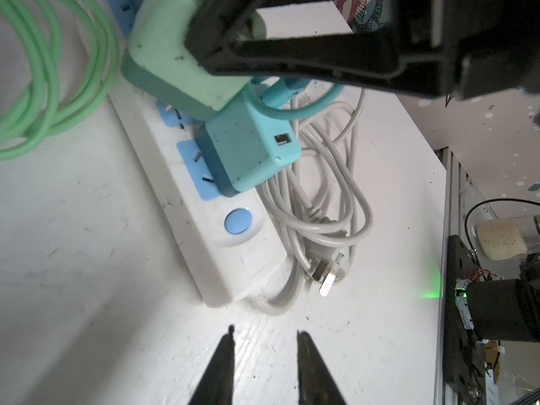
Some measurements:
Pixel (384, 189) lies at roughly 323 millimeters from the camera.
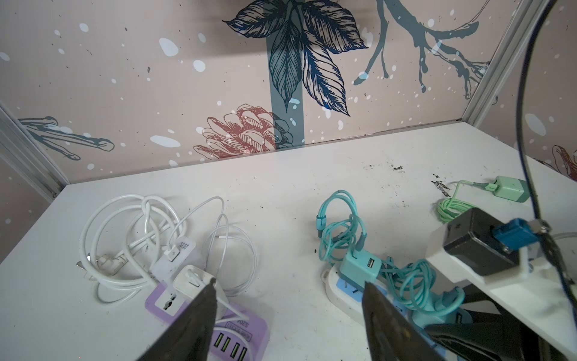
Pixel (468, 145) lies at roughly 543 millimeters from the camera.
